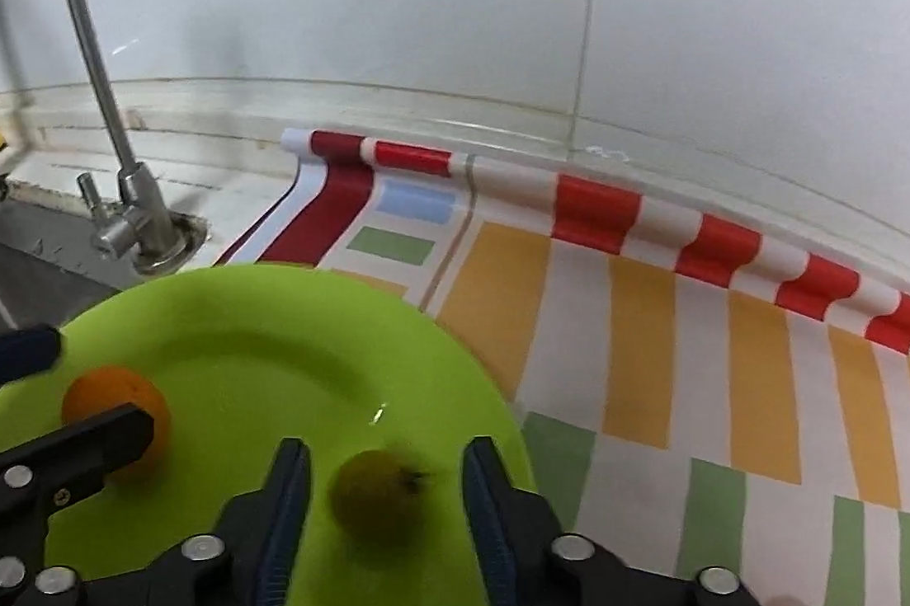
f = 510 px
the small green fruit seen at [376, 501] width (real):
2.9 cm
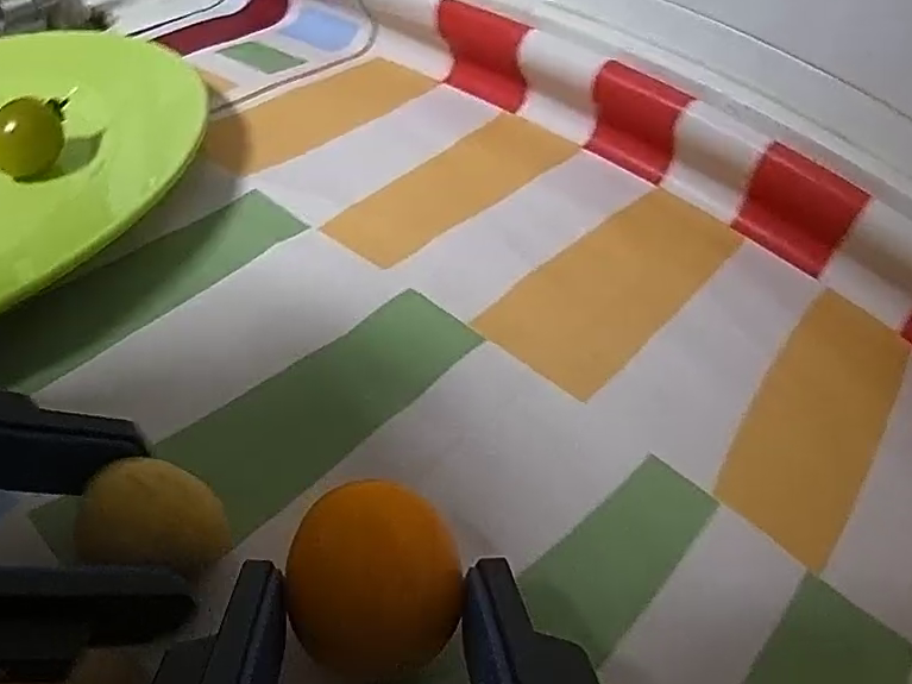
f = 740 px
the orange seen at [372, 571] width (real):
2.8 cm
